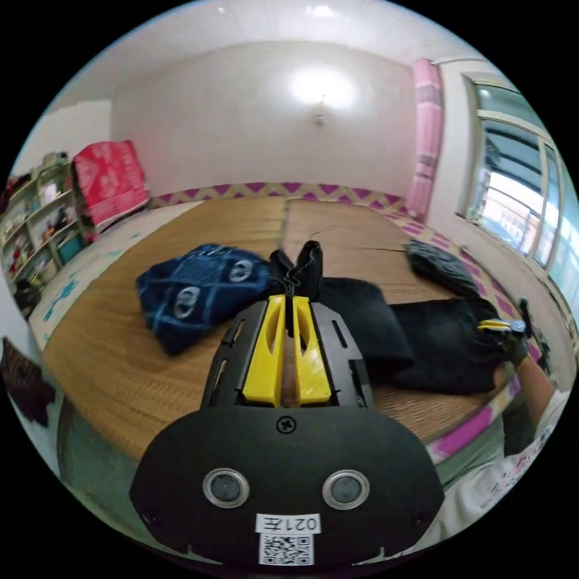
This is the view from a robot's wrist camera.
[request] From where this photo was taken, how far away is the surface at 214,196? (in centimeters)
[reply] approx. 186.0cm
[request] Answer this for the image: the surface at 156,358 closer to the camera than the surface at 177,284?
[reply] yes
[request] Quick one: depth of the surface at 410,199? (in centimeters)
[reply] approx. 162.9cm
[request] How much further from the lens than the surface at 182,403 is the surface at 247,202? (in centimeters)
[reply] approx. 136.2cm
